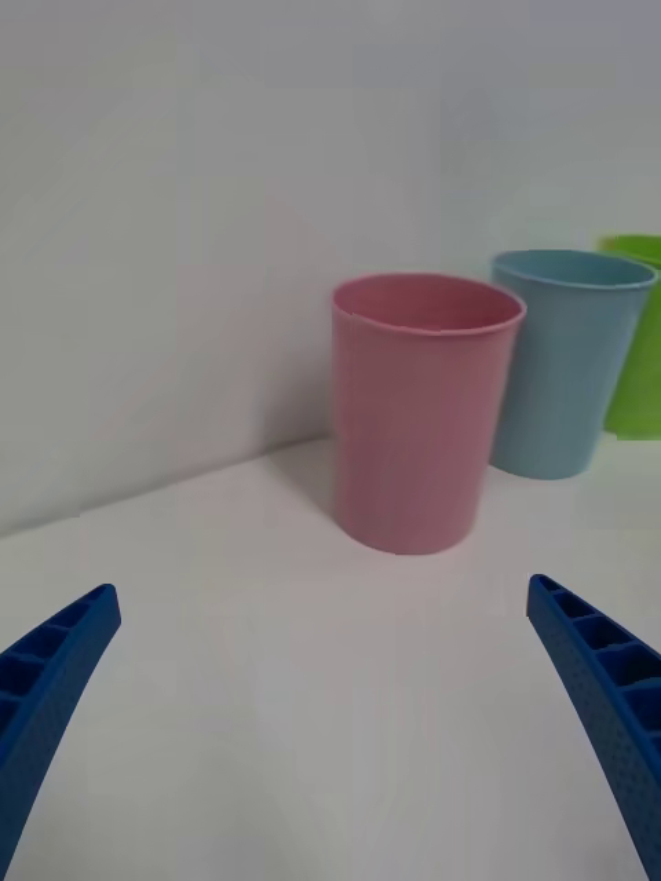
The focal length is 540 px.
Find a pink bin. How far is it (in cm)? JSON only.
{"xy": [419, 390], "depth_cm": 41.5}
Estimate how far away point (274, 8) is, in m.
0.449
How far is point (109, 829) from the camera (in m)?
0.307
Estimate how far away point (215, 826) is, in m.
0.307
